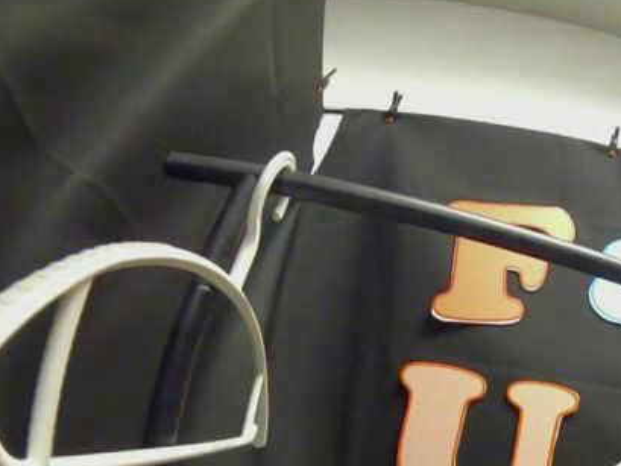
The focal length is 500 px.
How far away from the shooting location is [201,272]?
22.3cm

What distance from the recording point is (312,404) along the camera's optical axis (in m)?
0.930

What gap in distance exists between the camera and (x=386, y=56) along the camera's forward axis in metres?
1.830

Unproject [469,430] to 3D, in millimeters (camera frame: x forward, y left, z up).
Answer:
(788, -281, -412)

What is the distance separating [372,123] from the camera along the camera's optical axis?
1.344 meters

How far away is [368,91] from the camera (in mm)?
1634

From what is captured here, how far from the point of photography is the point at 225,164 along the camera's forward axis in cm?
31.7

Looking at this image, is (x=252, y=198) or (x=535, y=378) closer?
(x=252, y=198)

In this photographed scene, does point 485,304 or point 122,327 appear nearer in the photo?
point 122,327

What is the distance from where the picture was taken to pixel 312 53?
1.032 meters

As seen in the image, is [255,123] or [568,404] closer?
[568,404]

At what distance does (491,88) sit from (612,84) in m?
0.491

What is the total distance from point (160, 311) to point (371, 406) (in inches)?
18.50

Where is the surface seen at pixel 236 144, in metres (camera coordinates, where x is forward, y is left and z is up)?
(0.876, 0.146, 0.183)

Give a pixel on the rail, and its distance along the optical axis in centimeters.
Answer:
(548, 251), 27.4 centimeters

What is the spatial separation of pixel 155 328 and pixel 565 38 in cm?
193.8

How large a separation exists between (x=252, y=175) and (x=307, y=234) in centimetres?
83.1

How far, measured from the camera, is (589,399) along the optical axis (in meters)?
0.718
